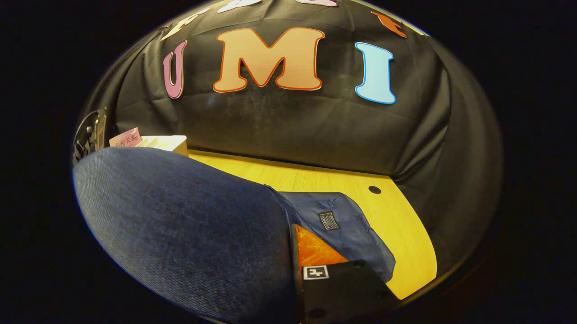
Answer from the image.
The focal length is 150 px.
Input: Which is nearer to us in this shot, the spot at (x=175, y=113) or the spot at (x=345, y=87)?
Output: The spot at (x=345, y=87).
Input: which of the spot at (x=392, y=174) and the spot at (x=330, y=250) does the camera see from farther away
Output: The spot at (x=392, y=174).
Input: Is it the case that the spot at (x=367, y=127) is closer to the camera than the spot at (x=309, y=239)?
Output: No.
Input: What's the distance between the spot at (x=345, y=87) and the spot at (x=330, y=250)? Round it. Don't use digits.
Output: Fifty centimetres.
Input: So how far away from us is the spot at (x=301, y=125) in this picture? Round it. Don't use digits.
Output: Forty-eight centimetres.
